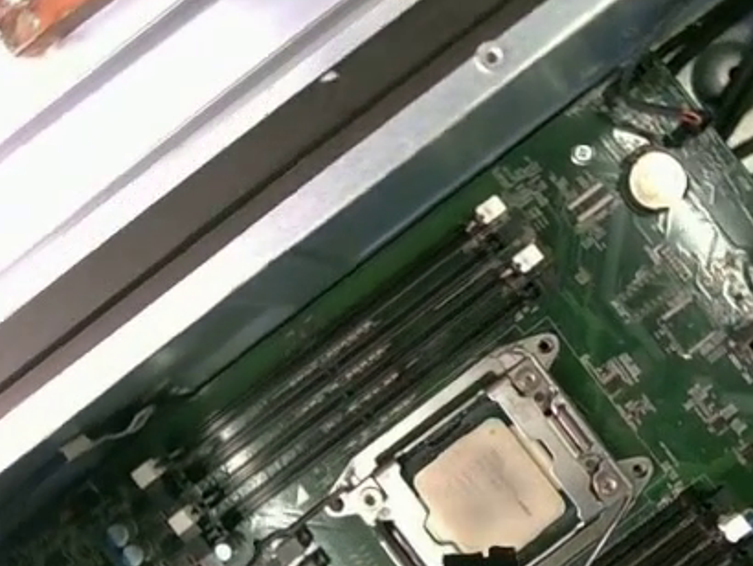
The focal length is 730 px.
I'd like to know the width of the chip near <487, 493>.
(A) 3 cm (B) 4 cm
(B)
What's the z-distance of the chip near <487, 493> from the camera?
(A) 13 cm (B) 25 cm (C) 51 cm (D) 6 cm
(B)
